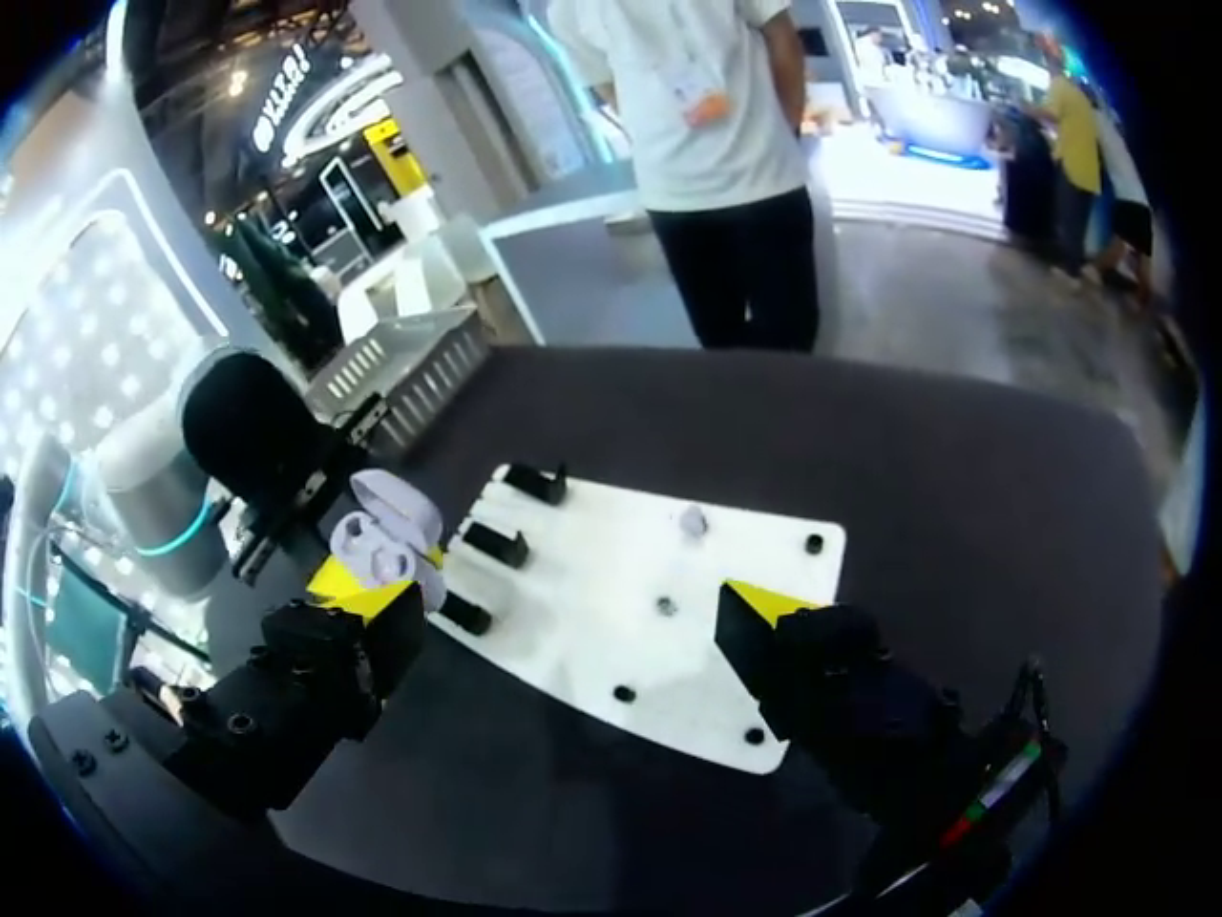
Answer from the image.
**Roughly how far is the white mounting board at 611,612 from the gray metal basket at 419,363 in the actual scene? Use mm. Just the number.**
363

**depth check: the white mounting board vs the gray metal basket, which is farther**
gray metal basket

